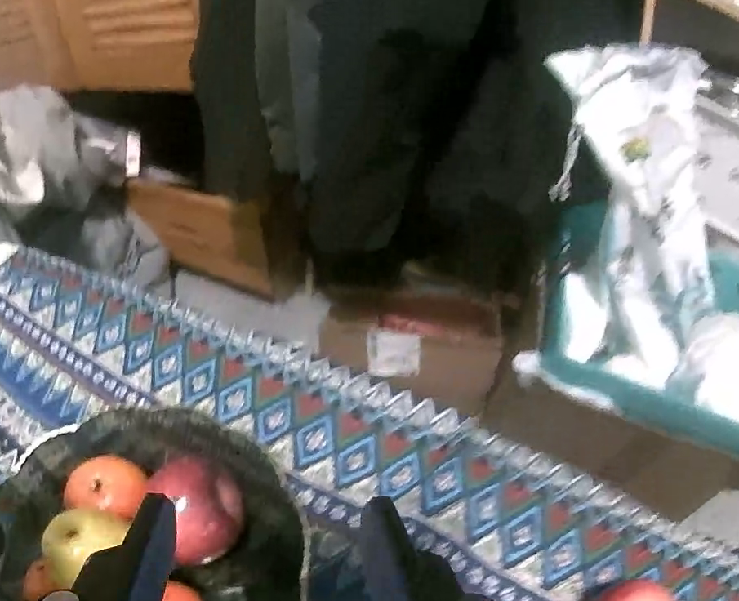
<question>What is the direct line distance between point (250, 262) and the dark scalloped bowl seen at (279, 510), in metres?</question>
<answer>Looks like 0.660 metres.</answer>
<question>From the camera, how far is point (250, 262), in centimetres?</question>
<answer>Roughly 89.2 centimetres from the viewpoint.</answer>
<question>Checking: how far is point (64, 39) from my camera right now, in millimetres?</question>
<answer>Approximately 692 millimetres.</answer>
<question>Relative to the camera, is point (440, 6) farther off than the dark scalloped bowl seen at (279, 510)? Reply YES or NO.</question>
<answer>YES</answer>
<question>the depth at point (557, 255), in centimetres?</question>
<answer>Somewhere near 55.4 centimetres.</answer>
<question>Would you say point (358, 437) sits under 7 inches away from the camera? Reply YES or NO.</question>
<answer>NO</answer>
